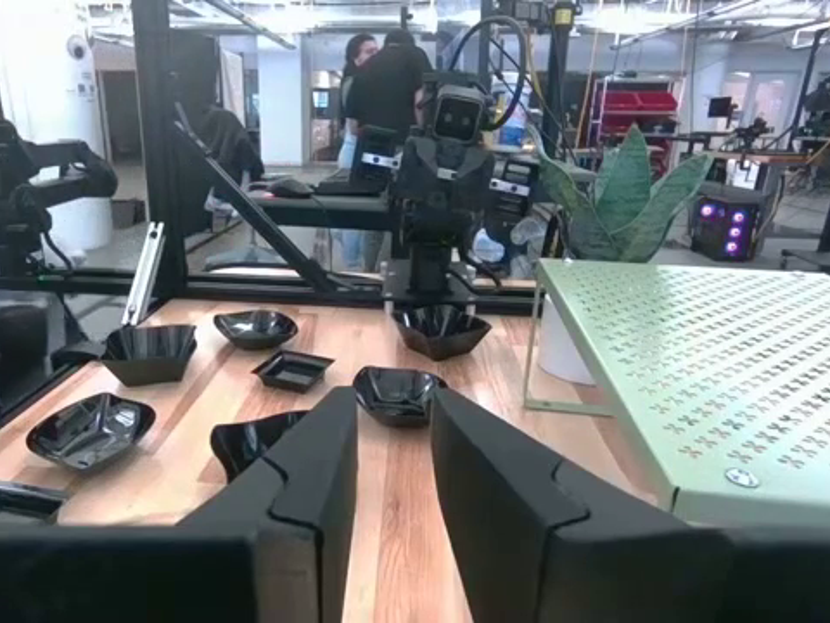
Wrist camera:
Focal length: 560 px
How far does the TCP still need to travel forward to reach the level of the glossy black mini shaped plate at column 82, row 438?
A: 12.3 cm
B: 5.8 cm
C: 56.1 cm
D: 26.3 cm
D
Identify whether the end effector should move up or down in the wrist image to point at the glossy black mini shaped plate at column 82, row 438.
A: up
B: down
B
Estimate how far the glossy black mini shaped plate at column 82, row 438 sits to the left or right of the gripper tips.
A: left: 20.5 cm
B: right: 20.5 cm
A
